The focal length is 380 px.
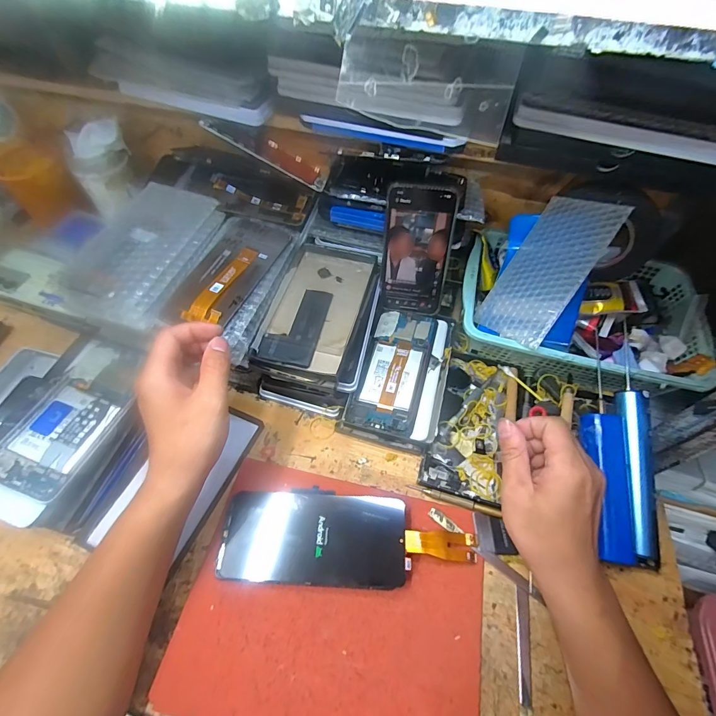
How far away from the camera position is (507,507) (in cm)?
31.2

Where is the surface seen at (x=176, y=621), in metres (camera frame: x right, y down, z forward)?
(-0.156, 0.225, 0.323)

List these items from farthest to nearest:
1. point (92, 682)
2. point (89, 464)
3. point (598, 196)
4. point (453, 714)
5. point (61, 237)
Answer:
point (61, 237) > point (598, 196) > point (89, 464) > point (453, 714) > point (92, 682)

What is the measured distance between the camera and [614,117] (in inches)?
12.30

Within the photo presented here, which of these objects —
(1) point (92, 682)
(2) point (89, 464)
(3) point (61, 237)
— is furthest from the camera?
(3) point (61, 237)

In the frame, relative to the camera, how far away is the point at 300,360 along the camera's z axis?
39.4 centimetres

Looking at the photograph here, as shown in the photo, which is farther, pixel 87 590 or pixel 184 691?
pixel 184 691

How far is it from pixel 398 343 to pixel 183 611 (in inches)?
13.21

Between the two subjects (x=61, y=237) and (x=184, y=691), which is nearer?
(x=184, y=691)

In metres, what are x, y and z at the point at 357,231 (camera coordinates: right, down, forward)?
(-0.001, -0.160, 0.477)

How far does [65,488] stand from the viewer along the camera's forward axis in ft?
1.12

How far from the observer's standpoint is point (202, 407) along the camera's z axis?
294 millimetres

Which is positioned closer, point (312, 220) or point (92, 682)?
point (92, 682)

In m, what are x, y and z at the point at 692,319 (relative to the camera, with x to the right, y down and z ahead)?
(0.387, -0.044, 0.436)

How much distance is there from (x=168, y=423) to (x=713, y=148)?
493mm

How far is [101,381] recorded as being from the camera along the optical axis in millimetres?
396

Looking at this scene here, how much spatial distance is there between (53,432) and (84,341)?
107 millimetres

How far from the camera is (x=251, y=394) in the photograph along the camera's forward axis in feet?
1.50

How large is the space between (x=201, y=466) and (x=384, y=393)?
200mm

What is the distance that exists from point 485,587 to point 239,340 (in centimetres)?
32.9

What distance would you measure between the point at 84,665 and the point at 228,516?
0.13 meters

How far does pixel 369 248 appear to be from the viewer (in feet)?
1.56

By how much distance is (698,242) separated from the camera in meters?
0.69
